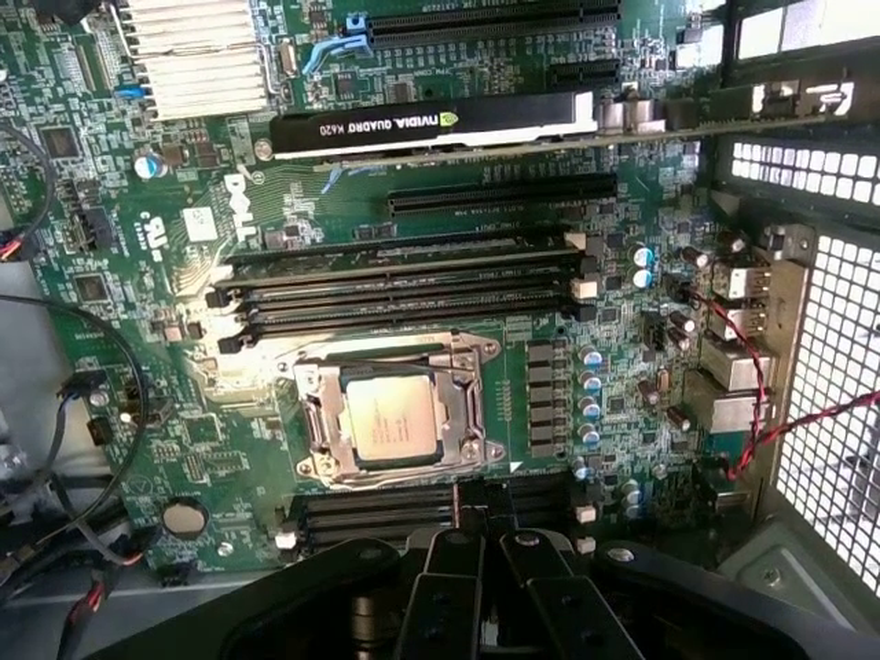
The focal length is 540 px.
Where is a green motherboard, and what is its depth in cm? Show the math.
Position in the image: (139, 244)
Endpoints: (40, 285), (659, 285)
Size in the image = 659 - 40 = 619 px
Real size ≈ 26.8 cm
Depth = focal length * real size / size in the image = 540 * 26.8 / 619 = 23.4 cm
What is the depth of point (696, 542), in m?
0.28
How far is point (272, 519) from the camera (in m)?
0.28
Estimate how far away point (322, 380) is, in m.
0.24
